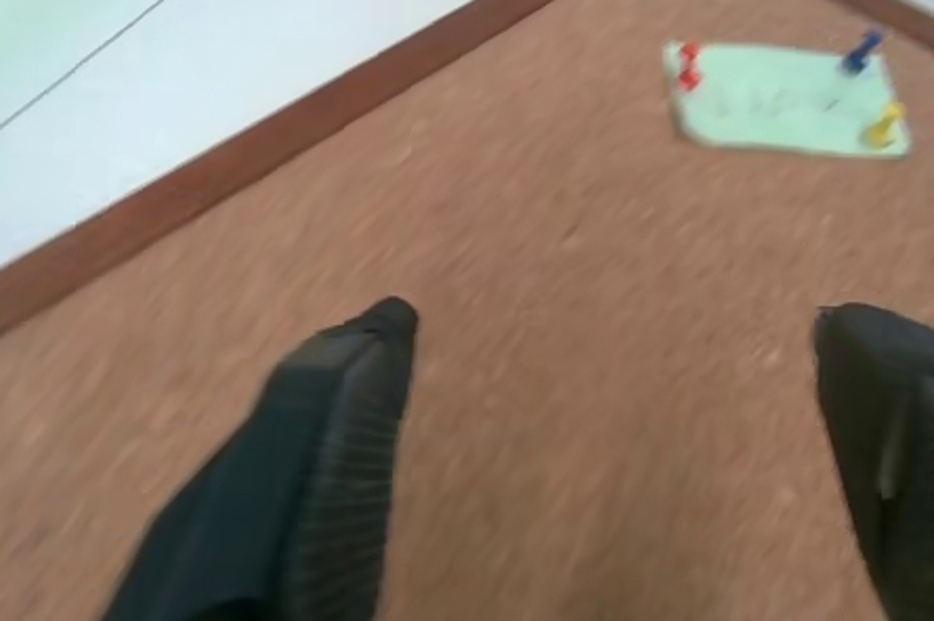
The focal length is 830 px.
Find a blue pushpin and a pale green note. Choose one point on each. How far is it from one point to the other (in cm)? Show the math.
Blue pushpin: at (855, 59), depth ~ 27.4 cm
Pale green note: at (762, 99), depth ~ 26.6 cm
Offset across the image ~ 3.6 cm
Depth offset = 27.4 - 26.6 = 0.8 cm
Distance = sqrt(offset across the image**2 + depth offset**2) = sqrt(3.6**2 + 0.8**2) = 3.7 cm
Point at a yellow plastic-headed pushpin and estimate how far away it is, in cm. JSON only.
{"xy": [878, 133], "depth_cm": 25.5}
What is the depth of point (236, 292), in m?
0.208
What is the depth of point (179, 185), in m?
0.227
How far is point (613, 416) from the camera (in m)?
0.193
